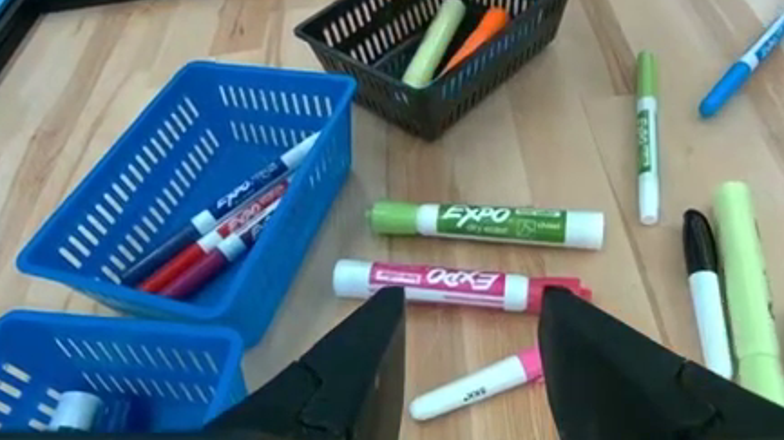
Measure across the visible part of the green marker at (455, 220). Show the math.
Real span ≈ 11.8 cm
Opposite edges: (368, 215), (601, 231)
Span in pixels = √((601 − 368)² + (231 − 215)²) = 234 px
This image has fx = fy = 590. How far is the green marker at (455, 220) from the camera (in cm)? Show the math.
Distance = focal length × real span / span in pixels = 590 × 11.8 / 234 = 29.8 cm
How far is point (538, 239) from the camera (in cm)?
29.3
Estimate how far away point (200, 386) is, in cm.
25.1
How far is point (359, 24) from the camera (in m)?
0.390
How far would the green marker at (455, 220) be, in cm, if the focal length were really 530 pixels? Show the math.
Distance = focal length × real span / span in pixels = 530 × 11.8 / 234 = 26.7 cm
